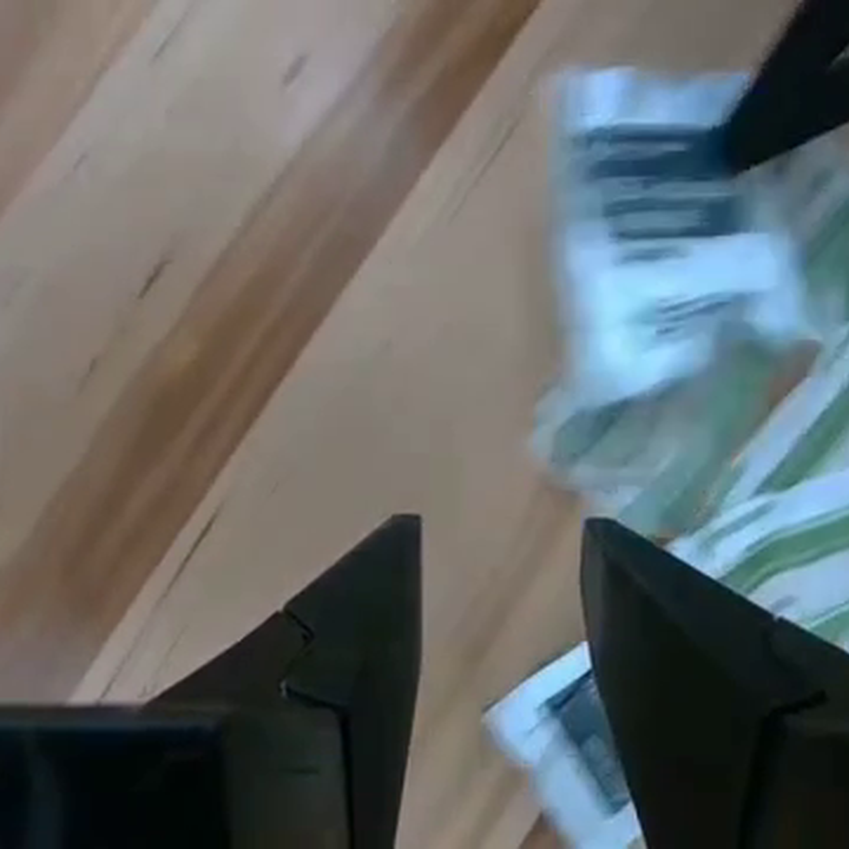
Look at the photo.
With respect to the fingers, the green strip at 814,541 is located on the right.
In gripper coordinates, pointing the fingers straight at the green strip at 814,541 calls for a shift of 69 millimeters right and 20 millimeters down.
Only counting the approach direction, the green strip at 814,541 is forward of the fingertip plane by 44 millimeters.
